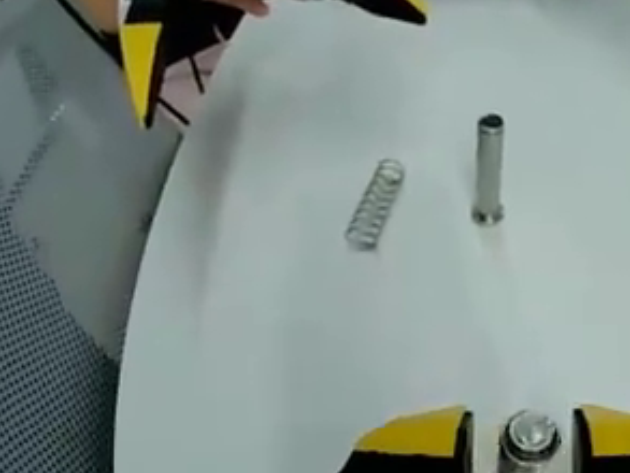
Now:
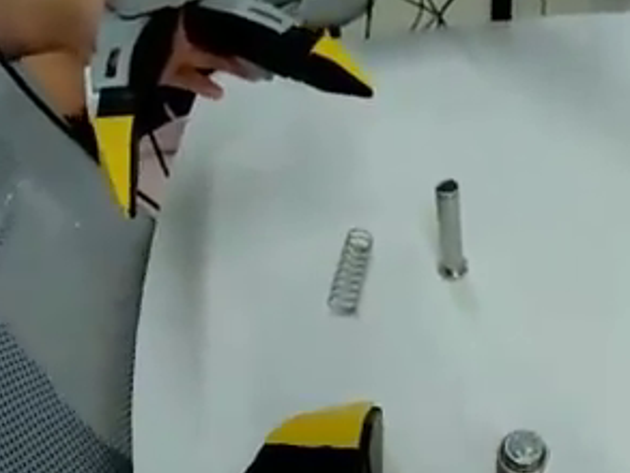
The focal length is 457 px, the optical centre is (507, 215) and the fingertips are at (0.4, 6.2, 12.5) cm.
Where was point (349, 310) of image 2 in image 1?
[368, 245]
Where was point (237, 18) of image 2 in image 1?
out of view
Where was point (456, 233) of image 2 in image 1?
[496, 175]
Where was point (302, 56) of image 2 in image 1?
out of view
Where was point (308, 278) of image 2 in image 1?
[330, 206]
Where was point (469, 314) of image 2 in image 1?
[499, 265]
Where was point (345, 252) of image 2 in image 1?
[373, 183]
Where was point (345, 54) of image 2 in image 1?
out of view
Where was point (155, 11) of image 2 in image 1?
out of view
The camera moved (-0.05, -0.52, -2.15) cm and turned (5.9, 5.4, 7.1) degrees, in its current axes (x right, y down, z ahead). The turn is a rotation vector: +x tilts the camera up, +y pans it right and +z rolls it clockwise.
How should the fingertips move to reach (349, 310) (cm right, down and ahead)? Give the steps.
Match in image 1: (368, 245)
Lens distortion: too large to triangulate
Depth ≈ 22.5 cm
Right of the camera ≈ -8.2 cm
Down from the camera ≈ 4.9 cm
Offset = (right, down, depth) - fingertips = (-8.2, 4.9, 22.5) - (0.4, 6.2, 12.5) = (-8.6, -1.3, 10.0) cm
Would the fingertips close on that exact spot? no
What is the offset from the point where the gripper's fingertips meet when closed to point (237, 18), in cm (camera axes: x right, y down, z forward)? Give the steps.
Match in image 1: out of view, so can't triangulate
Depth ≈ 21.2 cm
Right of the camera ≈ -15.5 cm
Down from the camera ≈ -11.4 cm
Offset = (right, down, depth) - fingertips = (-15.5, -11.4, 21.2) - (0.4, 6.2, 12.5) = (-15.9, -17.6, 8.7) cm
Would the fingertips close on that exact spot? no
